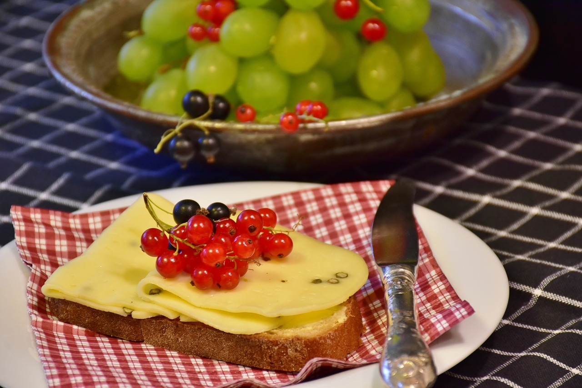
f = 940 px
How far does the slice of cheese at 214,308 lie from the point of view of this shot?
roughly 344mm
Report the depth value at the bunch of red currants at 214,242.
roughly 347mm
How far away does the green grape at 418,62 sit from the point where this was shot?
roughly 478mm
how far away is the bunch of red currants at 214,242 from the green grape at 418,62
roughly 182mm
Give me the depth of the surface at 579,6.
roughly 557mm
Please tell me the depth of the currant stem at 184,125 as seen from the camera.
roughly 422mm
What distance is there between the slice of cheese at 214,308 and the currant stem at 184,125?
roughly 109mm
